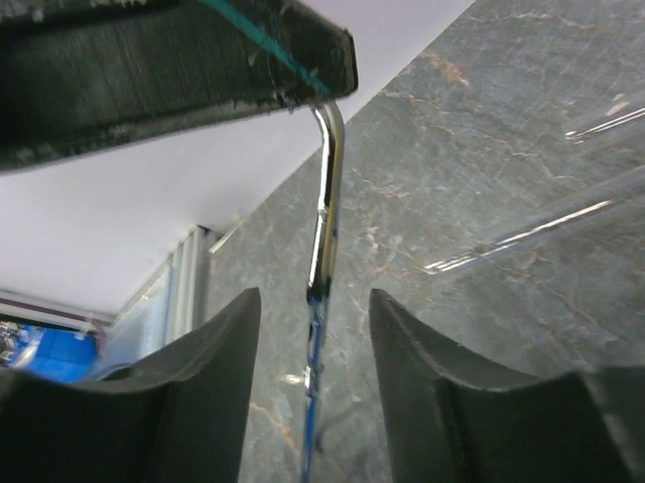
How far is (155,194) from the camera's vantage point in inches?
18.85

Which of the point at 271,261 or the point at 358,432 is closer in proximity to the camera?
the point at 358,432

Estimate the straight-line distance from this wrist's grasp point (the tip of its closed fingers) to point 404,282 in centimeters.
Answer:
10.3

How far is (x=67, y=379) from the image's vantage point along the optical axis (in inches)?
24.00

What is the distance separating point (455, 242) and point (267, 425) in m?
0.185

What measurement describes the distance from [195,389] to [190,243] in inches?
19.02

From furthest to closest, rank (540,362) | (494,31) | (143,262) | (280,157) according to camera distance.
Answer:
1. (143,262)
2. (280,157)
3. (494,31)
4. (540,362)

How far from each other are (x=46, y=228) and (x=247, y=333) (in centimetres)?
50.7

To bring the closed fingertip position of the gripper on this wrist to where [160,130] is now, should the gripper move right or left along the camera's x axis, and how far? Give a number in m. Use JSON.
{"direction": "left", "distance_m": 0.031}

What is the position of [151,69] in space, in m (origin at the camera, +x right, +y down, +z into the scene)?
(-0.033, -0.034, 0.077)

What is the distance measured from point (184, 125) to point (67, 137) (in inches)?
0.92

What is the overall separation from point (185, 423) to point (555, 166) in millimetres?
201

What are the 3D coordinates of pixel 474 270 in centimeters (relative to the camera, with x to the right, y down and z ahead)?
(8.1, 1.5, 20.6)

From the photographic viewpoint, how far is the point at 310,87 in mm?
81

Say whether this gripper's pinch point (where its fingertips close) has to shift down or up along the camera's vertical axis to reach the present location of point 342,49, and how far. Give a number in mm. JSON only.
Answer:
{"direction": "up", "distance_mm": 60}

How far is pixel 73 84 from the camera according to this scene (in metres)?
0.076

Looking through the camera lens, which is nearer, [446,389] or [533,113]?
[446,389]

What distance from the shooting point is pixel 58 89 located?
0.076 metres

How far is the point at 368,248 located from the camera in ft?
0.891

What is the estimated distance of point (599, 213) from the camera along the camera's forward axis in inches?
6.72

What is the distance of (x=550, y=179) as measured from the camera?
0.192 metres

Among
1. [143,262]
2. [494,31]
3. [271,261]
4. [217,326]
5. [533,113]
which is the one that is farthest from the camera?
[143,262]

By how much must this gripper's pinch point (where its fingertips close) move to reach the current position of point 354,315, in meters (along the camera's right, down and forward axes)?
(0.024, 0.027, 0.109)

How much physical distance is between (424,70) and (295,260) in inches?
7.04

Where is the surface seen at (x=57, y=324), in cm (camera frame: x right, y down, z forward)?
(-41.3, 12.9, 61.3)

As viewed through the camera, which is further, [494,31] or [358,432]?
[494,31]

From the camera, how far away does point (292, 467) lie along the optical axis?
25.1 cm
